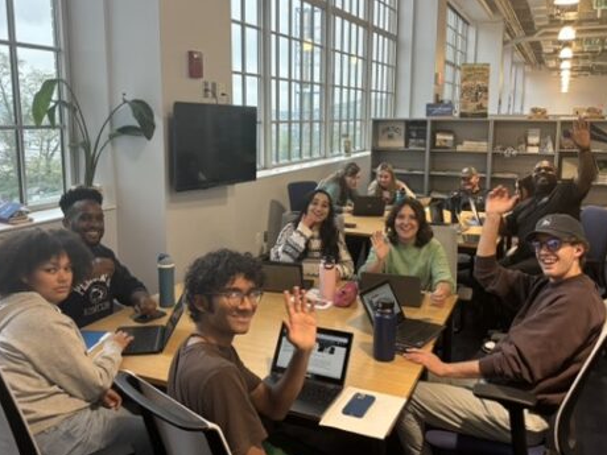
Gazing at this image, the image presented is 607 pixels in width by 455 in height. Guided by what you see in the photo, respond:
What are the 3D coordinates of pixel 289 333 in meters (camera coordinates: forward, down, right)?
(1.59, 0.29, -0.04)

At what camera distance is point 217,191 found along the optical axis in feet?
14.0

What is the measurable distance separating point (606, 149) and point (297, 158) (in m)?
3.56

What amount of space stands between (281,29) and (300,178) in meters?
1.52

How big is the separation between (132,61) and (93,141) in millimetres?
582

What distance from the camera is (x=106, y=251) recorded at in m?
2.94

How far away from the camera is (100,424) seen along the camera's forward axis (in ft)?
5.98

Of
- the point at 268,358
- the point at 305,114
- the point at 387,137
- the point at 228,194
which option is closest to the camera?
the point at 268,358

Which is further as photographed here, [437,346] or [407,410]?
[437,346]

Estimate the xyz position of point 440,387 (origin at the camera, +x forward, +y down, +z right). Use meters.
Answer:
(2.23, 0.62, 0.53)

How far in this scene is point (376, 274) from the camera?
2614mm

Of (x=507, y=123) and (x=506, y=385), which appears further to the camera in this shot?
(x=507, y=123)

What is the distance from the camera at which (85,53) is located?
11.7 ft

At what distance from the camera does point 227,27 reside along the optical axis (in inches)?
162

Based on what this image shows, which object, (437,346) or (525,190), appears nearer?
(437,346)

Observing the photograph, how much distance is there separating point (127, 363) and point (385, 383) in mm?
921

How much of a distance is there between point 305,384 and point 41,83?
8.40ft

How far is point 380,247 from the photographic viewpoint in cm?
290

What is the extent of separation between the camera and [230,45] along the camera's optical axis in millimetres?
4200

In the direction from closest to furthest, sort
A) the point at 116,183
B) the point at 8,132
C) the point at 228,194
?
the point at 8,132 → the point at 116,183 → the point at 228,194

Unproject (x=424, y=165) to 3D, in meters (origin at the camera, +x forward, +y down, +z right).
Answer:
(7.77, -0.85, 1.65)

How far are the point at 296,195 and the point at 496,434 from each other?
3.68 m

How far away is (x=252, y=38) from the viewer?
5286 mm
